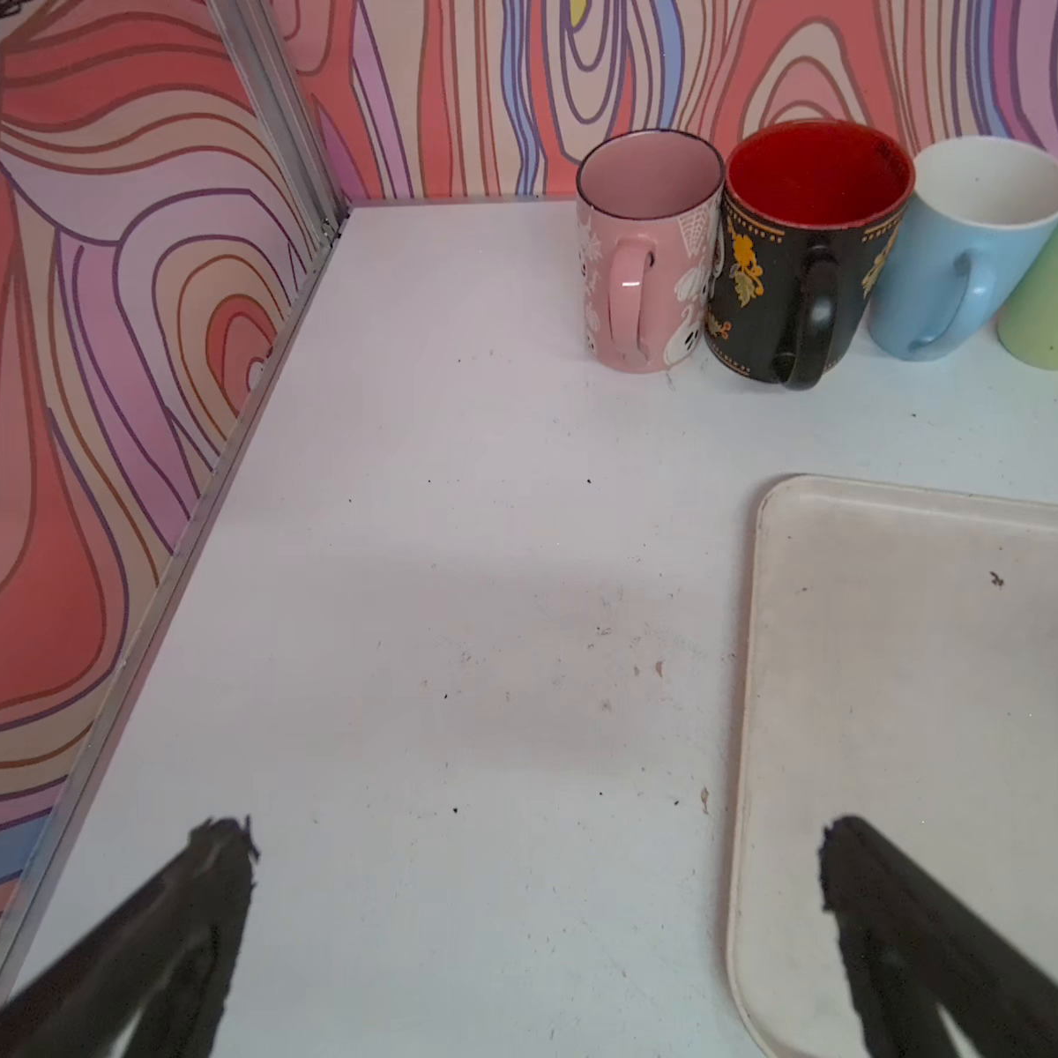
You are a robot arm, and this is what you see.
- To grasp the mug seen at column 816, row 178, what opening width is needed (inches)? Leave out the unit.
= 3.7
